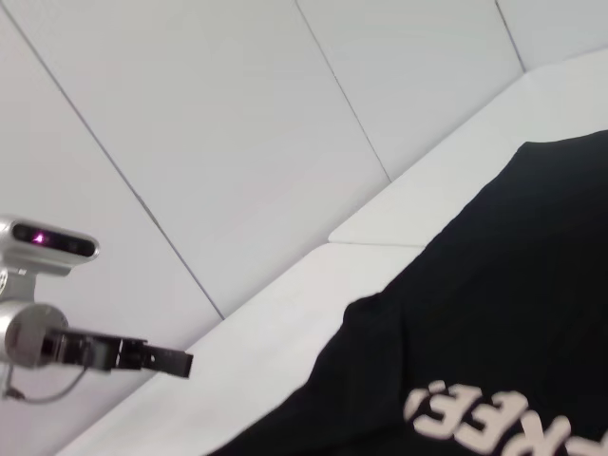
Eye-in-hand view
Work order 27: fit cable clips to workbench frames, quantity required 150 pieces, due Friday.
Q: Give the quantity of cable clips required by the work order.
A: The work order requires 150 pieces.
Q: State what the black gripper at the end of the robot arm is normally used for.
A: Grasping and holding objects
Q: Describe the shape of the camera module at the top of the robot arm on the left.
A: A long bar with rounded ends
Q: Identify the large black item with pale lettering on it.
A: It is a black shirt with pale printed letters.
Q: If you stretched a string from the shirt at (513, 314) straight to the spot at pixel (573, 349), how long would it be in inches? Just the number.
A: 3.1
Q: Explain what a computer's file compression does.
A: It reduces the amount of storage space that a file takes up.
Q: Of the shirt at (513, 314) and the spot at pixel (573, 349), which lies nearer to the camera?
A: spot at pixel (573, 349)
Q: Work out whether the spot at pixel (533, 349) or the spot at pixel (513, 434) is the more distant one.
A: spot at pixel (533, 349)
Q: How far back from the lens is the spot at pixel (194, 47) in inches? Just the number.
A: 33.6
